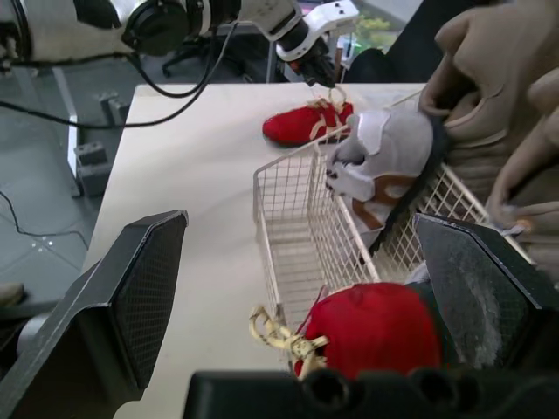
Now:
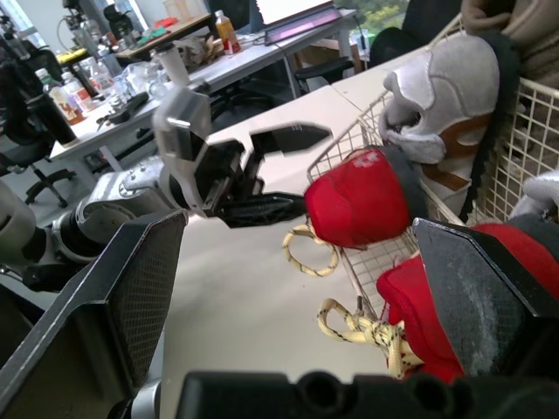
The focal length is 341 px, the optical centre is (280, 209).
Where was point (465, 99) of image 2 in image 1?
[401, 159]
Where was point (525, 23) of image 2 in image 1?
[459, 125]
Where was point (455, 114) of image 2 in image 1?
[390, 168]
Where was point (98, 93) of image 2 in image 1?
out of view
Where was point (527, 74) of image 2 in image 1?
[447, 160]
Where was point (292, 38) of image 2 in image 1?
hidden
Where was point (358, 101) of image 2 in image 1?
hidden
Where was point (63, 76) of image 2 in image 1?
out of view
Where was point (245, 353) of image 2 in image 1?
hidden
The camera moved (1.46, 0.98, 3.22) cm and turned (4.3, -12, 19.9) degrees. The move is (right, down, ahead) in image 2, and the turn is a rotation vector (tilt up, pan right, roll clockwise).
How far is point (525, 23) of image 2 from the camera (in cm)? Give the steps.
Match in image 1: (459, 125)
Lens distortion: small
Without the rotation = (459, 125) rotated by (-4.3, 12, -19.9) degrees = (513, 67)
Shift in y = 67 - 23 = 44 px
Pixels from centre = 67 - 209 = -142 px
Depth = (focal length * move down - pixels from centre * move ahead) / shift = (341 * 0.98 - (-142) * 3.22) / 44 = (334.18 - (-457.24)) / 44 = 791.42 / 44 = 18.0 cm
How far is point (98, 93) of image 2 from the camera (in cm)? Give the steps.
Match in image 1: out of view, so can't triangulate
Depth by eye: about 146.8 cm
